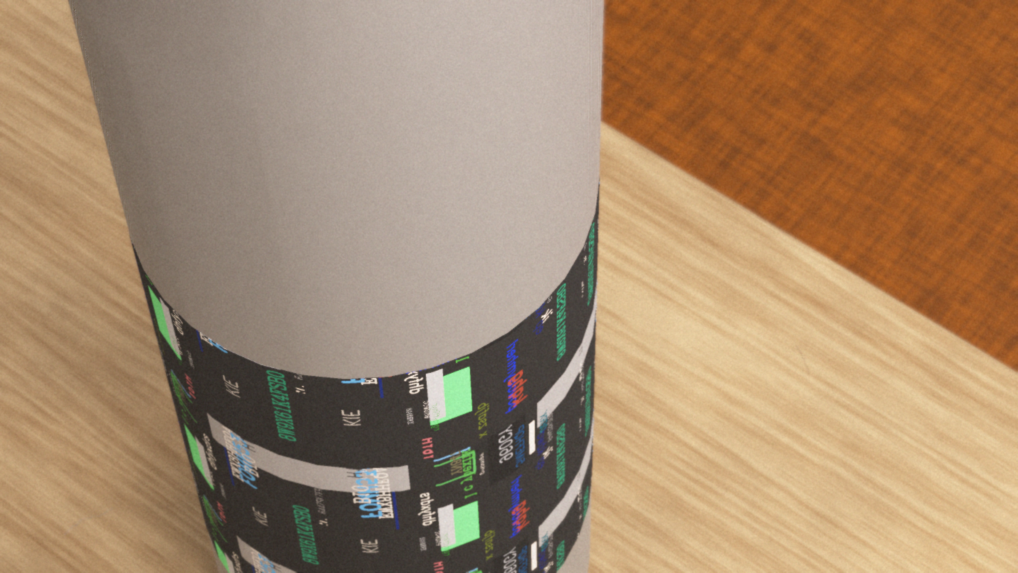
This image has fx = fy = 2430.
Q1. How far is the spot at (541, 430) from me, looking through this camera, in cm?
A1. Approximately 47.2 cm

Q2. How far is the spot at (997, 113) from me, looking through this camera, in cm?
A2. Approximately 140.3 cm

Q3. How far is the spot at (584, 345) from me, looking through this camera, in cm?
A3. Approximately 47.4 cm

Q4. How far is the spot at (872, 209) from me, looking through this camera, in cm?
A4. Approximately 136.8 cm

Q5. How far is the spot at (261, 451) from me, looking through this camera, in cm?
A5. Approximately 45.9 cm

Q6. How far is the spot at (28, 523) from me, looking through this camera, in cm?
A6. Approximately 58.7 cm

Q7. How far is the spot at (235, 571) from where the picture was taken, in cm?
A7. Approximately 52.6 cm

